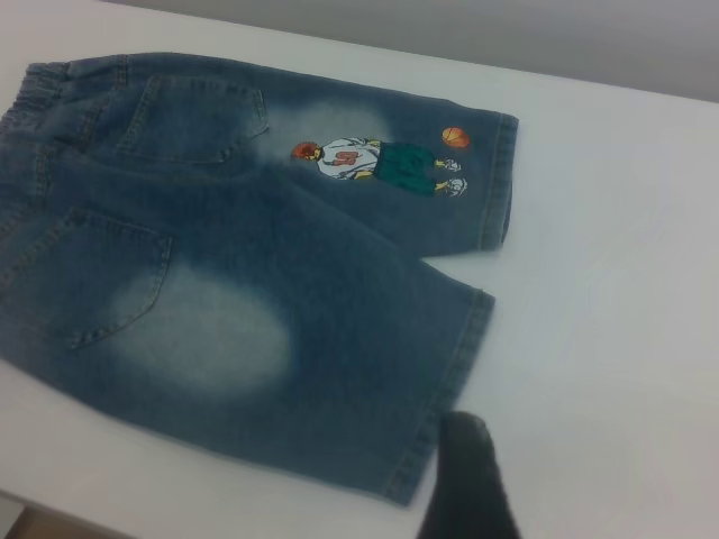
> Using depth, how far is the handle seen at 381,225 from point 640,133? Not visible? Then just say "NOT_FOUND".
NOT_FOUND
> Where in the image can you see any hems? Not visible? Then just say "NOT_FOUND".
479,307
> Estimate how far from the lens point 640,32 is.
Around 759 mm
